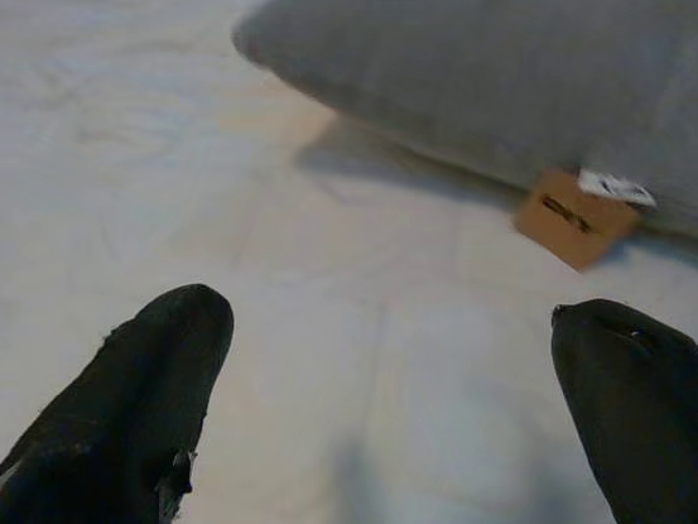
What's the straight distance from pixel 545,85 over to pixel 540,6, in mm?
28 mm
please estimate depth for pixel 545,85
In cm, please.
19.7 cm
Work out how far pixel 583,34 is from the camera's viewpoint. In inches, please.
7.3 in
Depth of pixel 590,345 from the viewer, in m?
0.088 m
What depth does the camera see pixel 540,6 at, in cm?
18.9 cm
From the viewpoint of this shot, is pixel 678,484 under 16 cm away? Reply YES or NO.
YES
